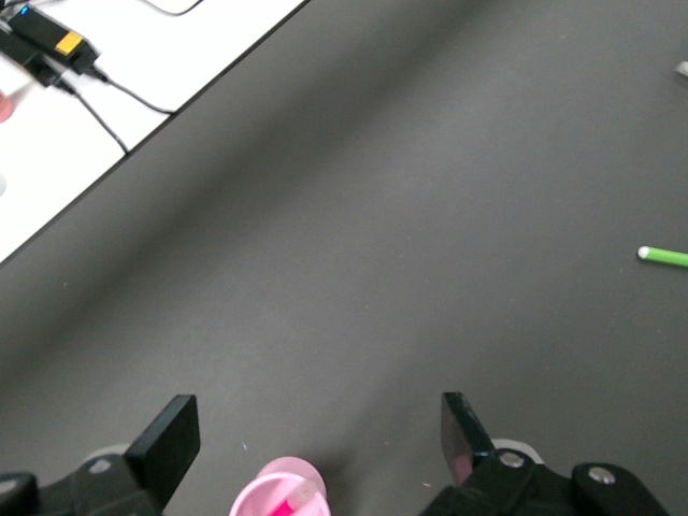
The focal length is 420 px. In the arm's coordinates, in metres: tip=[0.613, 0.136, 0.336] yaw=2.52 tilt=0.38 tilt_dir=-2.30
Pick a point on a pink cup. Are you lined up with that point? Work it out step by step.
Pink cup: at (263, 496)
Going straight down, the gripper lands at: (329, 399)
Error right in the picture ≈ -0.063 m
Error up in the picture ≈ -0.087 m
Picture right, in the arm's axes = (cos(yaw), sin(yaw)) = (cos(2.52), sin(2.52)) = (-0.813, 0.582)
Picture up, in the arm's axes = (-sin(yaw), cos(yaw)) = (-0.582, -0.813)
Move = error right × picture right + error up × picture up = -0.063 × (-0.813, 0.582) + (-0.087) × (-0.582, -0.813) = (0.102, 0.034) m
Target = tip + move = (0.613, 0.136) + (0.102, 0.034) = (0.715, 0.170) m
Length of the move = √(0.102² + 0.034²) = 0.108 m
Lined up (within 0.02 m)? 0.108 ≥ 0.02, so no
